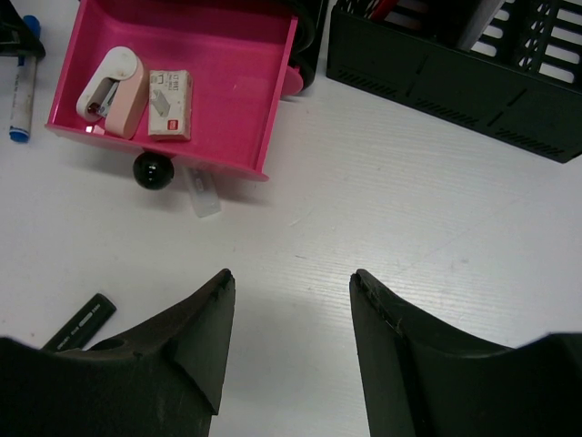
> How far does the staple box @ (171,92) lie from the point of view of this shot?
280 mm.
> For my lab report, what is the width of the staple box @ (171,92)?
31 mm.
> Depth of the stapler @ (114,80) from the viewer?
277 mm.
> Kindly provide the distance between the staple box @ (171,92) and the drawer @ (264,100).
73 mm.
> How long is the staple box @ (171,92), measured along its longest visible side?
55 mm.
